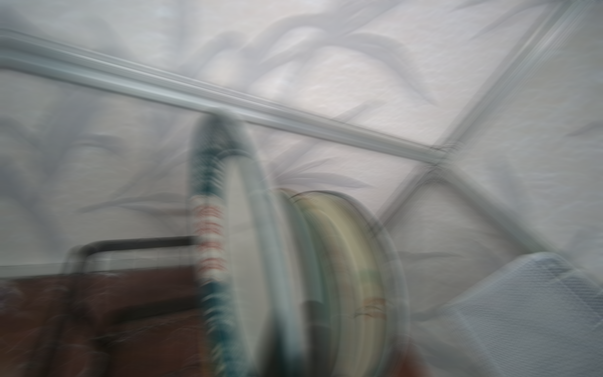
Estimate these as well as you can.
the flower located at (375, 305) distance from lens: 0.177 metres
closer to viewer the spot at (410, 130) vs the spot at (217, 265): The spot at (217, 265)
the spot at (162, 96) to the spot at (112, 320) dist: 0.334 metres
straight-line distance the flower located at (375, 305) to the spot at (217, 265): 0.154 metres
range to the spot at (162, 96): 0.272 metres
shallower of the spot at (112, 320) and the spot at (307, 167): The spot at (112, 320)
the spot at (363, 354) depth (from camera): 0.176 metres
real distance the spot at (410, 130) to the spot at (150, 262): 0.669 metres
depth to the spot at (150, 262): 0.487 metres
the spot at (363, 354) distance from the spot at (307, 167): 0.353 metres
